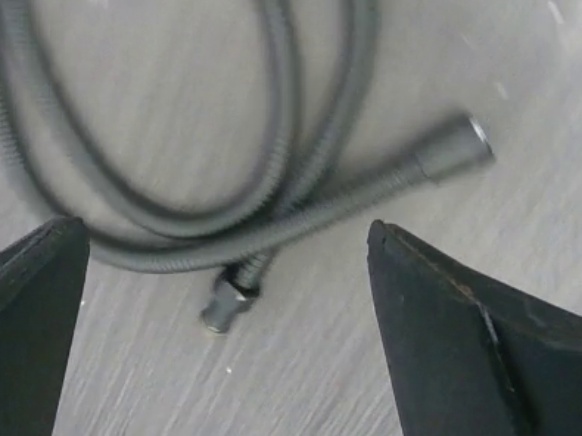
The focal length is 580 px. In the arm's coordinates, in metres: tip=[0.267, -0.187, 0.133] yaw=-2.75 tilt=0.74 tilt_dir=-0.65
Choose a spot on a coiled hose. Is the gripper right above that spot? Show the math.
Coiled hose: pixel (236, 234)
Spot straight below the gripper: (341, 135)
Error right in the picture ≈ -0.046 m
Error up in the picture ≈ -0.050 m
Picture right, in the arm's axes = (cos(yaw), sin(yaw)) = (cos(-2.75), sin(-2.75)) = (-0.924, -0.382)
Picture up, in the arm's axes = (-sin(yaw), cos(yaw)) = (0.382, -0.924)
Move = error right × picture right + error up × picture up = -0.046 × (-0.924, -0.382) + (-0.050) × (0.382, -0.924) = (0.023, 0.064) m
Target = tip + move = (0.267, -0.187) + (0.023, 0.064) = (0.290, -0.123) m
Length of the move = √(0.023² + 0.064²) = 0.068 m
Lined up (within 0.02 m)? 0.068 ≥ 0.02, so no
